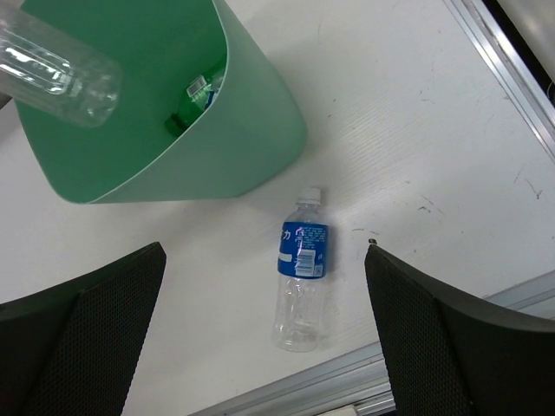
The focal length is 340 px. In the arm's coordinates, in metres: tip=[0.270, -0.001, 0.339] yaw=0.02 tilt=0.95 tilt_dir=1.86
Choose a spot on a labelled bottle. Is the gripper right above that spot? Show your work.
Labelled bottle: pixel (303, 247)
Going straight down, the gripper lands at: (358, 230)
Gap right in the image ≈ -0.058 m
Gap up in the image ≈ -0.021 m
Image right, in the arm's axes = (cos(yaw), sin(yaw)) = (cos(0.02), sin(0.02)) = (1.000, 0.020)
Image up, in the arm's axes = (-sin(yaw), cos(yaw)) = (-0.020, 1.000)
Move = gap right × image right + gap up × image up = -0.058 × (1.000, 0.020) + (-0.021) × (-0.020, 1.000) = (-0.058, -0.022) m
Goal = tip + move = (0.270, -0.001) + (-0.058, -0.022) = (0.212, -0.023) m
Length of the move = √((-0.058)² + (-0.022)²) = 0.062 m
Lined up (within 0.02 m)? 0.062 ≥ 0.02, so no
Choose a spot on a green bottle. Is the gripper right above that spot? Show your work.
Green bottle: pixel (197, 97)
Going straight down, the gripper lands at: (358, 230)
Gap right in the image ≈ -0.210 m
Gap up in the image ≈ 0.182 m
Image right, in the arm's axes = (cos(yaw), sin(yaw)) = (cos(0.02), sin(0.02)) = (1.000, 0.020)
Image up, in the arm's axes = (-sin(yaw), cos(yaw)) = (-0.020, 1.000)
Move = gap right × image right + gap up × image up = -0.210 × (1.000, 0.020) + 0.182 × (-0.020, 1.000) = (-0.214, 0.178) m
Goal = tip + move = (0.270, -0.001) + (-0.214, 0.178) = (0.056, 0.177) m
Length of the move = √((-0.214)² + 0.178²) = 0.278 m
Lined up (within 0.02 m)? 0.278 ≥ 0.02, so no
